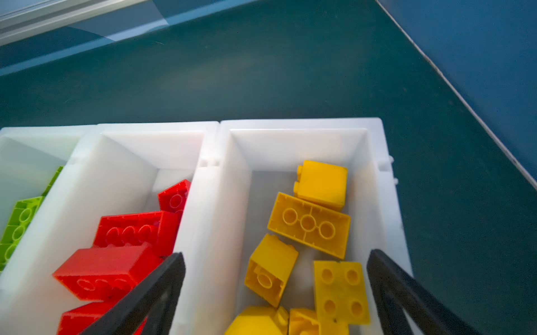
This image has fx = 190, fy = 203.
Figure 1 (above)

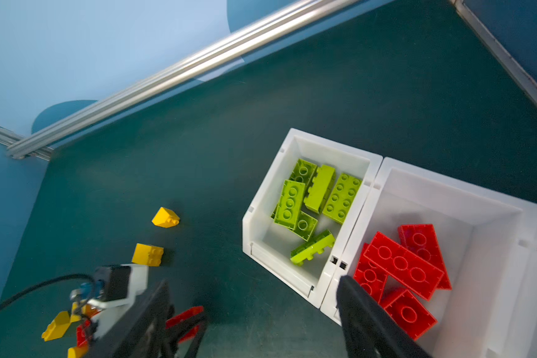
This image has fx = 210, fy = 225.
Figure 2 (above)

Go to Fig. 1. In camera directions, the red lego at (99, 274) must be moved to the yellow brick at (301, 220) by 13.4 centimetres right, 1.9 centimetres up and 4.0 centimetres forward.
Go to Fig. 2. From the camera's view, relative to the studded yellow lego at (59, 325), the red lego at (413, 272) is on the right.
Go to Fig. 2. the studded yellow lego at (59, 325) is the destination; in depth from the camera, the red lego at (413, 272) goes farther
